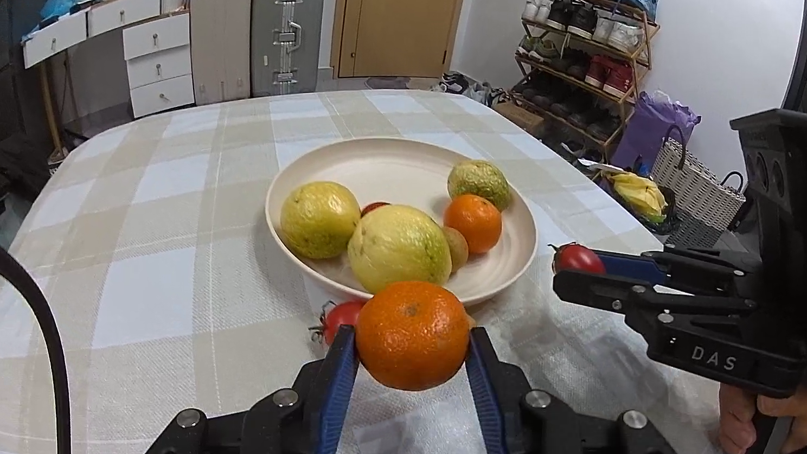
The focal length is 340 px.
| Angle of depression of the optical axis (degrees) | 38 |
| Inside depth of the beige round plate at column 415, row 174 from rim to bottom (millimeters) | 23 |
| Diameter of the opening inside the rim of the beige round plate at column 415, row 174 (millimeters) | 190 |
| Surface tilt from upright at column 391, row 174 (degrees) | 86 |
